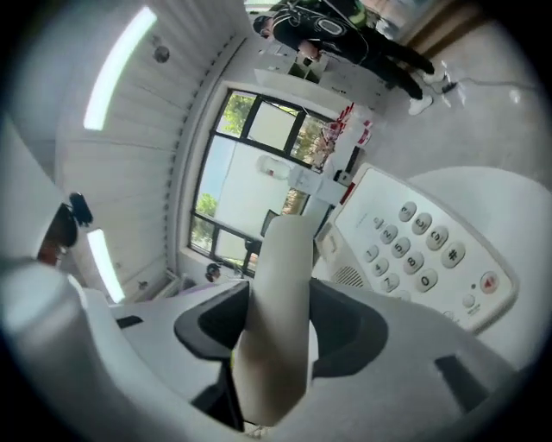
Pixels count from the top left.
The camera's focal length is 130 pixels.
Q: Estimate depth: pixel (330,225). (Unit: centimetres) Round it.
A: It's 21 centimetres away.
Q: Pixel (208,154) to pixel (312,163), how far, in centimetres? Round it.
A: That's roughly 205 centimetres.
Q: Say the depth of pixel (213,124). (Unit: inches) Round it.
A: Estimated at 83 inches.
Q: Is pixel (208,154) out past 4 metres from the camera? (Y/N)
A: N
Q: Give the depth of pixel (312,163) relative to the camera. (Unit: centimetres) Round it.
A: Roughly 203 centimetres.
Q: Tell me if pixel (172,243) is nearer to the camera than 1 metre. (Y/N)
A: N
